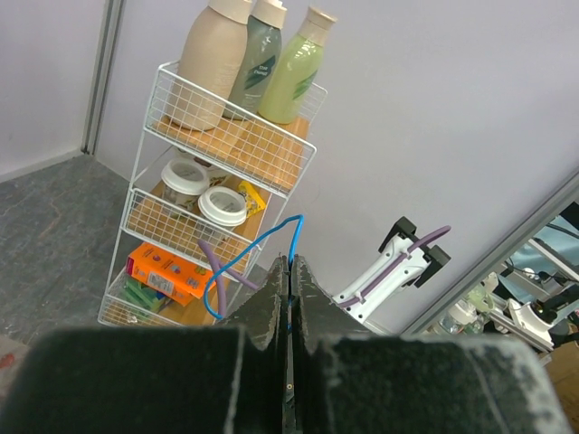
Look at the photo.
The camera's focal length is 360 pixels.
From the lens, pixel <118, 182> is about 924 millimetres away.
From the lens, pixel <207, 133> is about 457 millimetres away.
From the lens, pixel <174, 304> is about 676 millimetres away.
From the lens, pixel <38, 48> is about 699 millimetres away.
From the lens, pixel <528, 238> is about 723 millimetres away.
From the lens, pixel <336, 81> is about 720 millimetres away.
